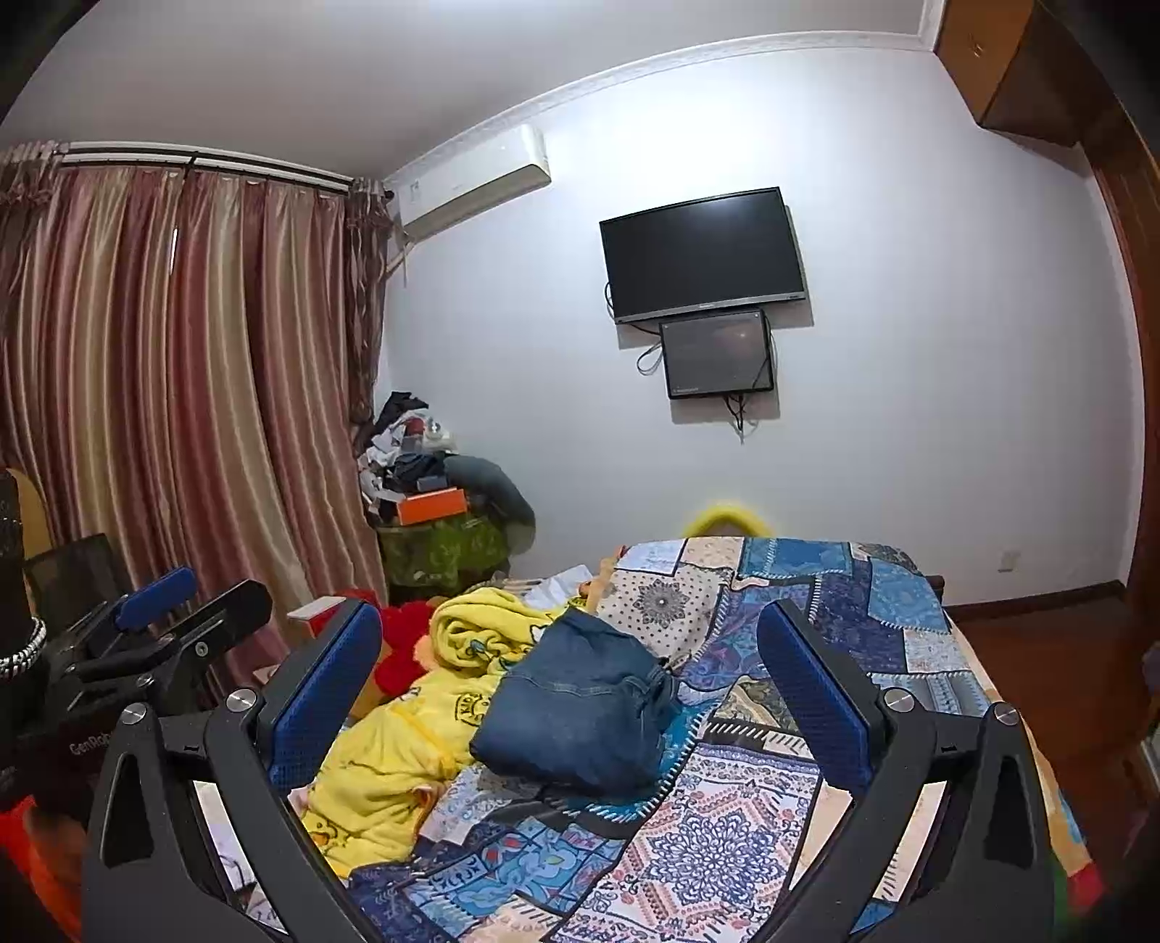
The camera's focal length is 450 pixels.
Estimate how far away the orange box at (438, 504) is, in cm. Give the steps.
Real size ≈ 27.5 cm
Edges: (397, 512), (465, 499)
Size in pixels = √((465 - 397)² + (512 - 499)²) = 69 px
Distance from the camera = focal length × real size / size in pixels = 450 × 27.5 / 69 = 179.3 cm
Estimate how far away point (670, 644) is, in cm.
77.0
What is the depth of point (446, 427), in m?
2.167
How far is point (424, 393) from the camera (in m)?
2.200
